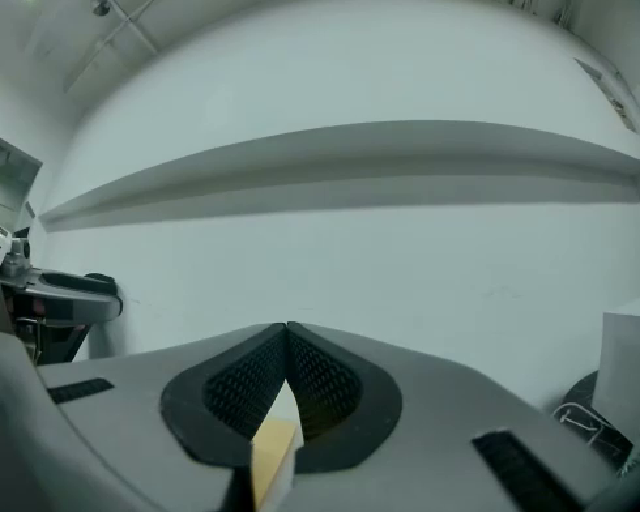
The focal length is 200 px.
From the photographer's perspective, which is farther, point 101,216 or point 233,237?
point 101,216

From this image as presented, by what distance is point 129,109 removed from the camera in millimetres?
669

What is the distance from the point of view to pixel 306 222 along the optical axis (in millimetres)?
568

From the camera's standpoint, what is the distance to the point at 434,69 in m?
0.423

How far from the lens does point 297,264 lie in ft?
1.805

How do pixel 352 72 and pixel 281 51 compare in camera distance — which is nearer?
pixel 352 72

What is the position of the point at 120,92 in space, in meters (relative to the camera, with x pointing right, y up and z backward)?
(-1.741, 1.435, -0.822)

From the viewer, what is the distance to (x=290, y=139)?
0.462 meters

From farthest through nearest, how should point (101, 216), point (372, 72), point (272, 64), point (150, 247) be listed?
point (101, 216) → point (150, 247) → point (272, 64) → point (372, 72)

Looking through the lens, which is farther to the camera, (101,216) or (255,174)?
(101,216)

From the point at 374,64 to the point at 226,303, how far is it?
885mm

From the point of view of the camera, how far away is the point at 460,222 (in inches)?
20.26

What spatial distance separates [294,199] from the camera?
1.922 ft

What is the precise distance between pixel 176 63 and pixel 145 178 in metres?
0.969

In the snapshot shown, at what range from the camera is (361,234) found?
0.544 metres

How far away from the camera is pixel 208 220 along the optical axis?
2.015 ft

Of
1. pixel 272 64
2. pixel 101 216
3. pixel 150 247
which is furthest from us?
pixel 101 216

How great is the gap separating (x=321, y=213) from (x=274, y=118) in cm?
30.7

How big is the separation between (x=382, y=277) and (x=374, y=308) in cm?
8.2

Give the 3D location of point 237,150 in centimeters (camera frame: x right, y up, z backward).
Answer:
(-23.8, 30.7, -48.9)

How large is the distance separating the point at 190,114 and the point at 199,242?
505 millimetres

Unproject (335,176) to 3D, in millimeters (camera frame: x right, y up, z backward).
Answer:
(52, 243, -582)

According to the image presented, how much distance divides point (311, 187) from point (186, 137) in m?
0.473
